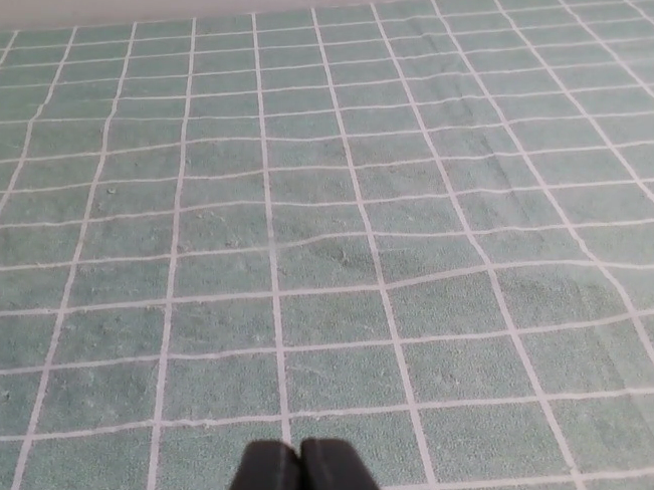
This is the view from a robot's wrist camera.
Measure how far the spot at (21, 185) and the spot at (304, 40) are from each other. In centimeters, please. 26.7 cm
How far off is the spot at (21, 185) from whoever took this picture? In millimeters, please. 504 mm
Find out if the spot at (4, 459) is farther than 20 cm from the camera Yes
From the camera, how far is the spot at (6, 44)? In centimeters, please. 69.9 cm
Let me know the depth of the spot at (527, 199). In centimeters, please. 47.6 cm
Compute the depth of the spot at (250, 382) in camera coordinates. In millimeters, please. 357 mm
